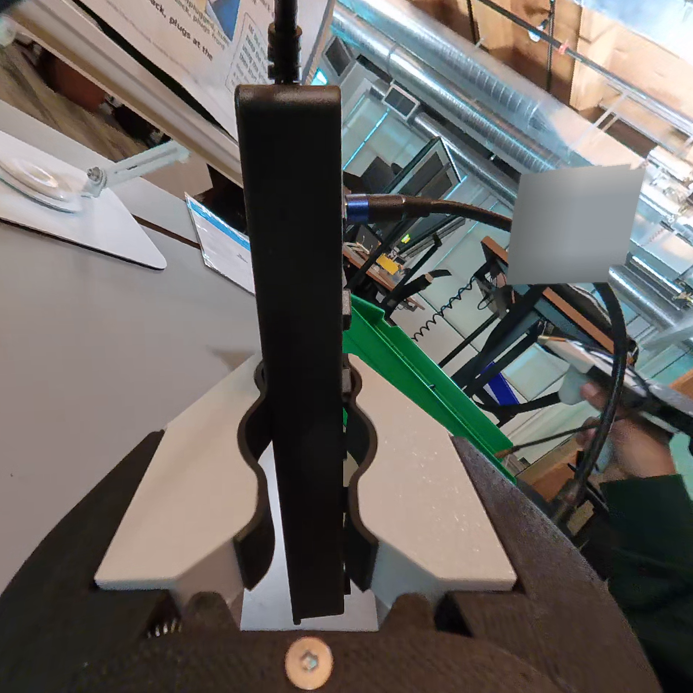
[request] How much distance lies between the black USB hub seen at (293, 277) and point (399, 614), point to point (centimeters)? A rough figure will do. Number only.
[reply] 7
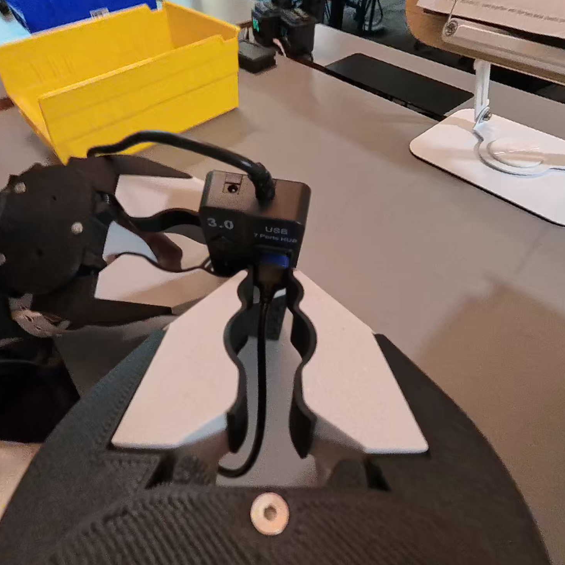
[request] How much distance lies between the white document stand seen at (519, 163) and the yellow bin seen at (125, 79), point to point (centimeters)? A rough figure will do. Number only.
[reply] 50
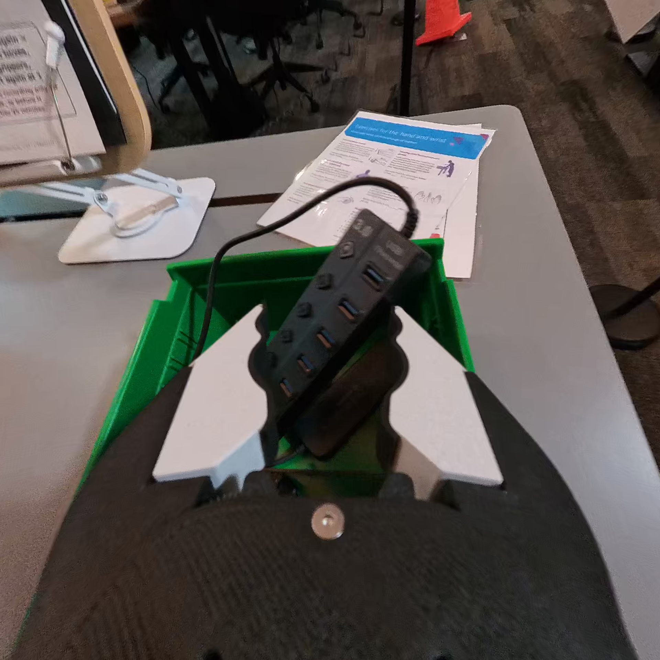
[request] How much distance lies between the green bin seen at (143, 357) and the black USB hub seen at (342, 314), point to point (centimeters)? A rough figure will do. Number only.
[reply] 14
